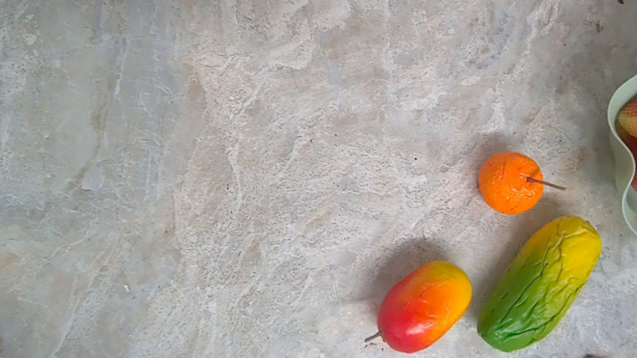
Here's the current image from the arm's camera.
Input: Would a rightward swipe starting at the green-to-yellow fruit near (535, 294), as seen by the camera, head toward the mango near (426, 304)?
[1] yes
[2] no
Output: [2] no
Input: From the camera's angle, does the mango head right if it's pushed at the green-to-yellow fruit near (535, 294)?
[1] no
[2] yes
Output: [2] yes
